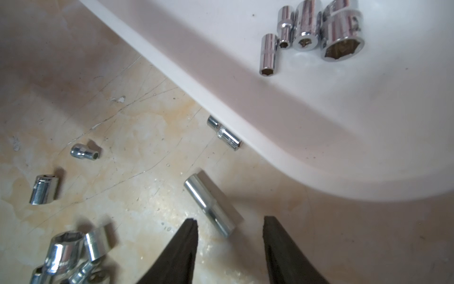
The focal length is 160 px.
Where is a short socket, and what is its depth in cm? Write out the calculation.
Location: (308, 13)
Endpoints: (295, 24), (320, 26)
Size in the image = √((320 - 295)² + (26 - 24)²) = 25 px
Actual size ≈ 1.7 cm
Distance = focal length × actual size / size in the image = 160 × 1.7 / 25 = 10.9 cm
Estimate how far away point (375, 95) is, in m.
0.107
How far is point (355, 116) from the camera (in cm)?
10.8
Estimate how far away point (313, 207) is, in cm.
10.9
